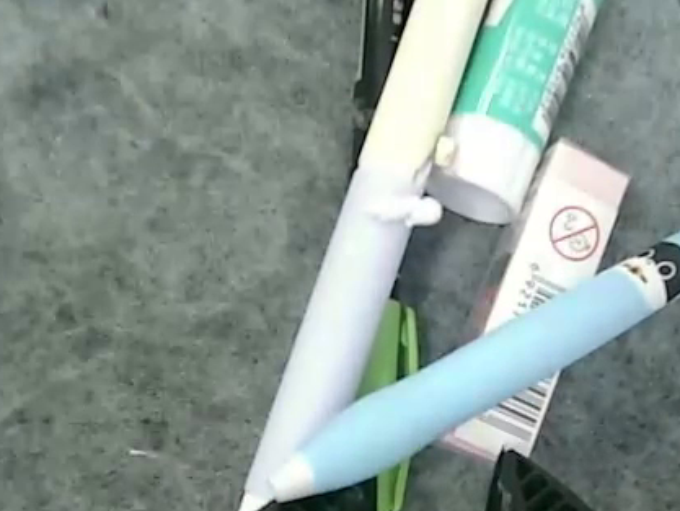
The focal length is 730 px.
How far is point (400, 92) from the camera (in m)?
0.119
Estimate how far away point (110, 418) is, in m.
0.129
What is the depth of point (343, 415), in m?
0.113
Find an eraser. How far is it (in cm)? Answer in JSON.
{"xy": [569, 213], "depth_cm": 12.9}
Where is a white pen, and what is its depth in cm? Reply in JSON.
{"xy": [357, 278], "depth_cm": 11.7}
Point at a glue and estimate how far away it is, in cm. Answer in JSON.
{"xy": [529, 66], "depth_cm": 12.7}
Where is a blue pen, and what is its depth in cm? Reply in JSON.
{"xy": [584, 319], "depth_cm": 12.1}
